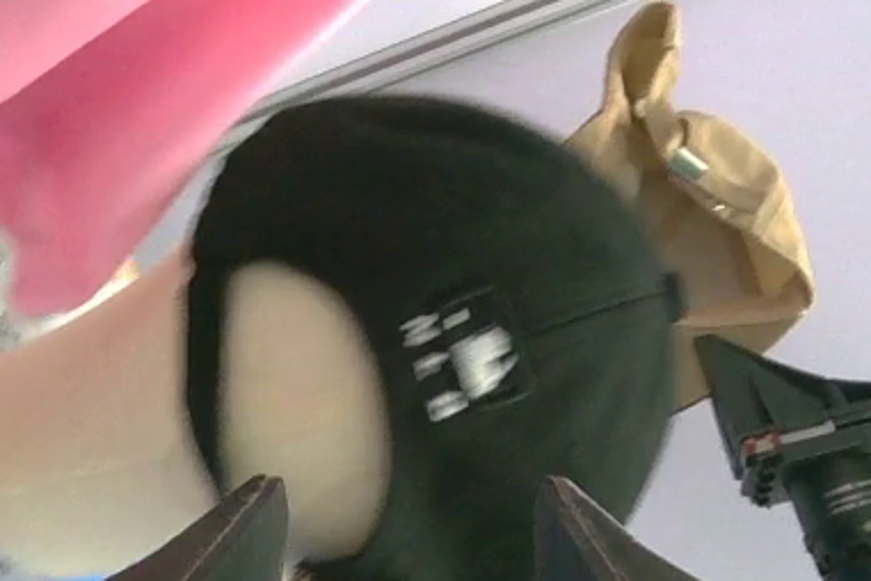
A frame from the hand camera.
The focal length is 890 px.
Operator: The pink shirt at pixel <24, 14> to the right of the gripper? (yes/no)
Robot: No
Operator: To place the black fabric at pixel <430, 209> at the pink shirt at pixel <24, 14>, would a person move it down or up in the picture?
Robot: up
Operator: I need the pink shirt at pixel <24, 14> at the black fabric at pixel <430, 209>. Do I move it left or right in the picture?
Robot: right
